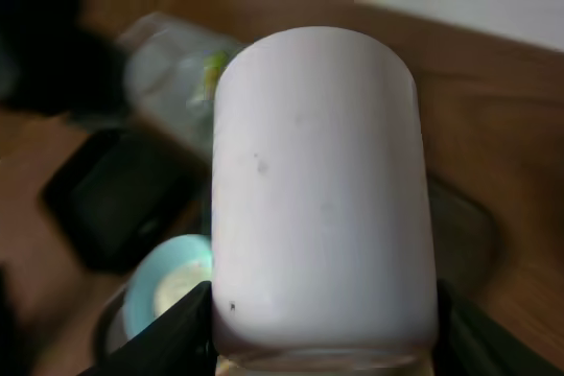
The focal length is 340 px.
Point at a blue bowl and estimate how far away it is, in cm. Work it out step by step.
Pixel: (185, 250)
Edge pixels: (123, 312), (206, 237)
Size in the image = sqrt((206 - 123)**2 + (312 - 237)**2) = 112 px
Physical size ~ 12.5 cm
Depth = focal length * physical size / size in the image = 340 * 12.5 / 112 = 37.9 cm
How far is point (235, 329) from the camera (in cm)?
7.6
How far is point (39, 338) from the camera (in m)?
0.47
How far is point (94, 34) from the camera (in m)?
0.22
